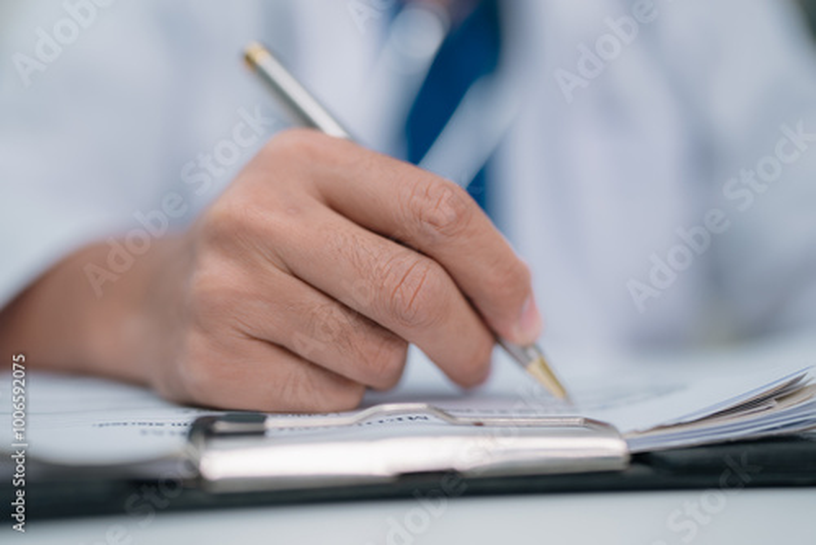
Prompt: Tell me how far into the scene the ballpoint pen at pixel (332, 128) sits, measured from the camera. (Unit: millimetres)
Response: around 257 mm

